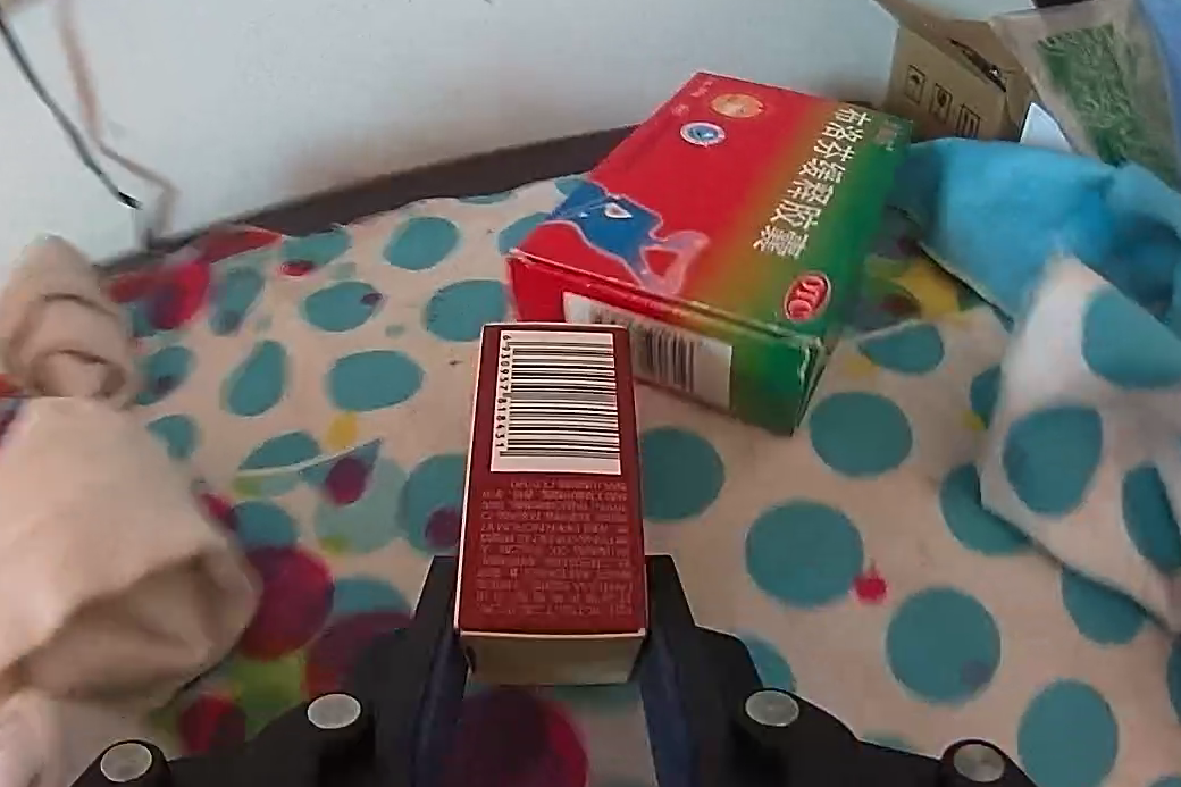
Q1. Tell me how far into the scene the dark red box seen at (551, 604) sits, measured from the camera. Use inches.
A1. About 3.9 inches.

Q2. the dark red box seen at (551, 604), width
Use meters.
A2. About 0.028 meters.

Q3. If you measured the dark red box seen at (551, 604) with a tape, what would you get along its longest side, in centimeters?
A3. About 6.4 centimeters.

